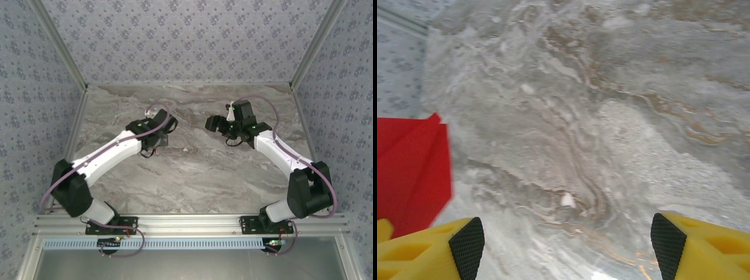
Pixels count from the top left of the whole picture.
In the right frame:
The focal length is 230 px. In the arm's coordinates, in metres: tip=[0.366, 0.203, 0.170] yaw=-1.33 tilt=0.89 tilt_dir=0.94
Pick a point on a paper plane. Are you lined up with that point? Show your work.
Paper plane: at (412, 169)
Spot straight below the gripper: (669, 201)
Gap right in the image ≈ -0.233 m
Gap up in the image ≈ 0.037 m
Image right, in the arm's axes = (cos(yaw), sin(yaw)) = (cos(-1.33), sin(-1.33)) = (0.238, -0.971)
Image up, in the arm's axes = (-sin(yaw), cos(yaw)) = (0.971, 0.238)
Move = gap right × image right + gap up × image up = -0.233 × (0.238, -0.971) + 0.037 × (0.971, 0.238) = (-0.020, 0.235) m
Goal = tip + move = (0.366, 0.203) + (-0.020, 0.235) = (0.346, 0.438) m
Distance to move = √((-0.020)² + 0.235²) = 0.236 m
Lined up (within 0.02 m)? 0.236 ≥ 0.02, so no
